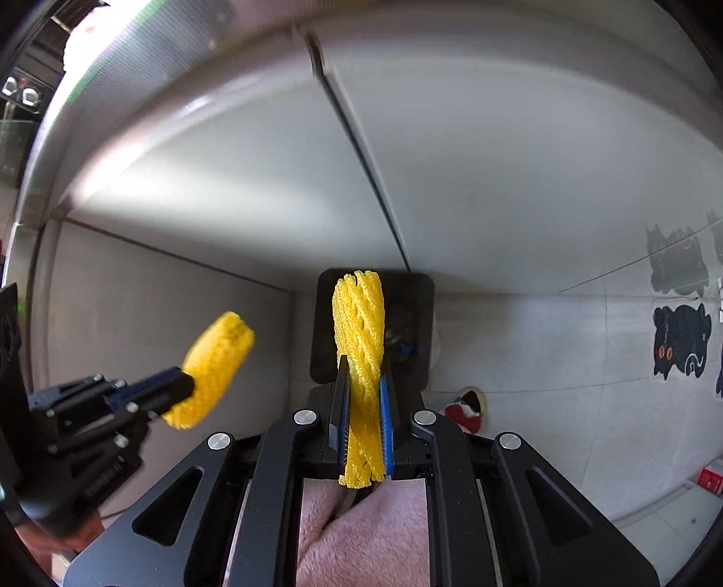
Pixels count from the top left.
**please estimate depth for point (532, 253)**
Somewhere near 12.3 in.

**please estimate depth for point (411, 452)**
Somewhere near 2.6 in.

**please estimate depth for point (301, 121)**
Somewhere near 4.8 in.

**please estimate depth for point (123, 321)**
Somewhere near 11.8 in.

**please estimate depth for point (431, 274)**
Somewhere near 19.0 in.

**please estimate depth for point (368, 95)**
Somewhere near 4.1 in.

